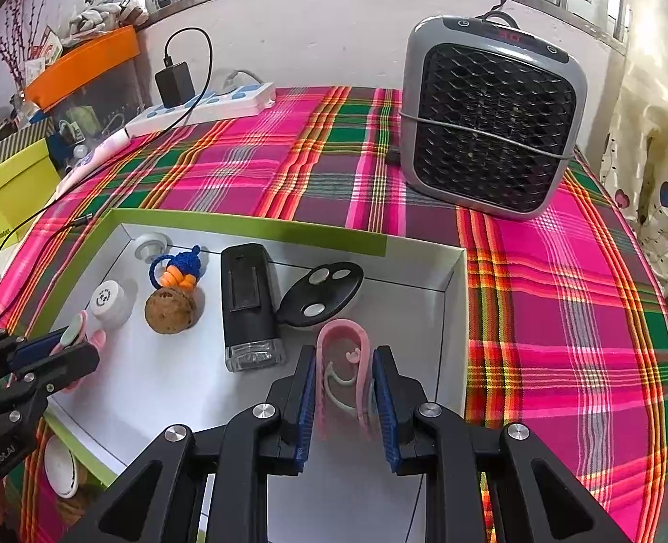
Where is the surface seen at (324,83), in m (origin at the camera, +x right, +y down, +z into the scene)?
(-0.020, -0.330, 0.439)

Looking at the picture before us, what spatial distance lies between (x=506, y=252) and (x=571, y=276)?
2.23 inches

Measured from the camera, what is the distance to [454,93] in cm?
13.5

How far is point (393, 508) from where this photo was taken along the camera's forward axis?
8.9 centimetres

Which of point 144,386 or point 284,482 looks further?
point 144,386

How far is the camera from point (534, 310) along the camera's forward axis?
0.466 ft

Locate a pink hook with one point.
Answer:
(343, 343)

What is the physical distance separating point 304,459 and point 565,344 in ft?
0.504

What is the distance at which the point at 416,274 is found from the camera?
5.79 inches

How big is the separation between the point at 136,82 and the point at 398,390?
2.310 feet

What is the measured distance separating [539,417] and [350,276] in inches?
4.74

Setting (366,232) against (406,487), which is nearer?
(406,487)

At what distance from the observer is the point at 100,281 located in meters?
0.171

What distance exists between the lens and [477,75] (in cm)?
12.0

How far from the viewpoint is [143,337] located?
14.5 cm

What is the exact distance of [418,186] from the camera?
19.5 centimetres

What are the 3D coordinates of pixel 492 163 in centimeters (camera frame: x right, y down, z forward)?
(9.7, -6.8, 15.4)

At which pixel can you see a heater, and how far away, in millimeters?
(492, 124), 137 millimeters

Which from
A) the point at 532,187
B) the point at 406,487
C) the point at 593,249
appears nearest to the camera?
the point at 406,487
